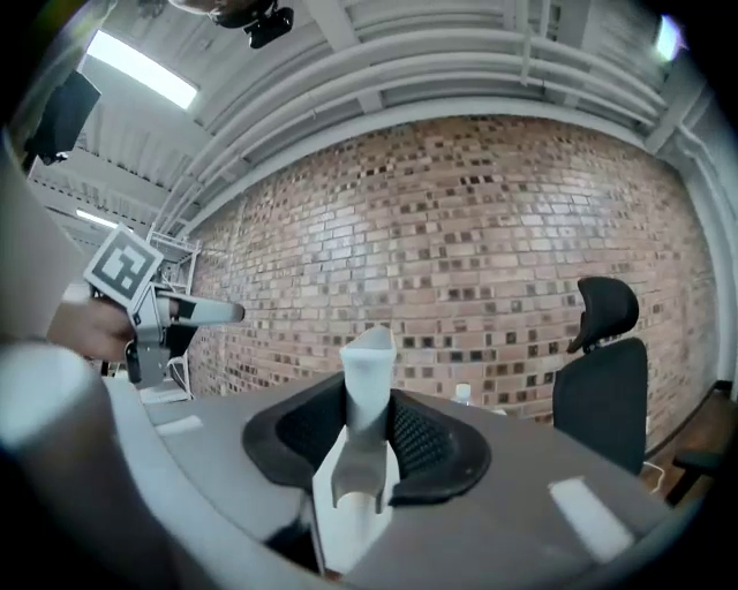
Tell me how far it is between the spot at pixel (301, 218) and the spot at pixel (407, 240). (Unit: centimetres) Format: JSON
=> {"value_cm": 65.1}
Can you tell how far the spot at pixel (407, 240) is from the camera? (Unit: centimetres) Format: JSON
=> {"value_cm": 72.6}
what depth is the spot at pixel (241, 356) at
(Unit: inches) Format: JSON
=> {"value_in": 36.9}
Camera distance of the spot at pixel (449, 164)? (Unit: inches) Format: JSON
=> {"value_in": 28.2}
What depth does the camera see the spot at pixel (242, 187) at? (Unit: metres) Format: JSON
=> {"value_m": 1.303}
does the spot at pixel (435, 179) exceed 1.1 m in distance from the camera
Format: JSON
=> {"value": false}
